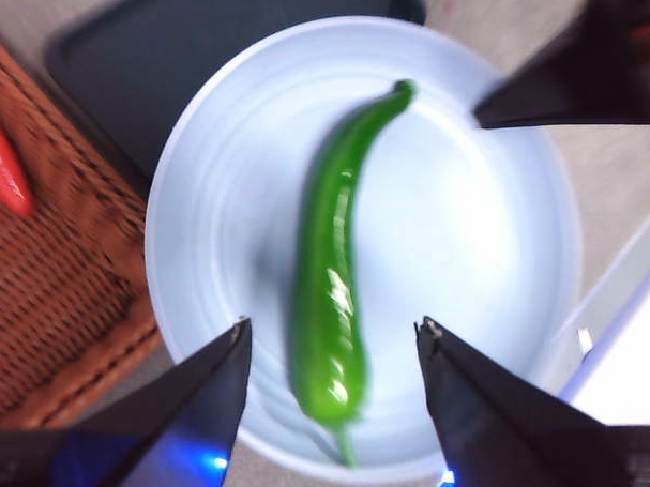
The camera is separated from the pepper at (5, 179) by 29.6 centimeters.
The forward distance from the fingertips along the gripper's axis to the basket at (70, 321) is 14.7 centimeters.
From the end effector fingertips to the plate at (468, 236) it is 13.9 centimeters.
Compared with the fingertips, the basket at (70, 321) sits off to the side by 16.3 centimeters left.
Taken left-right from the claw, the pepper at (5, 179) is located 20.1 centimeters left.
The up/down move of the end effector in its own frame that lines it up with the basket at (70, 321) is 8.2 centimeters down.
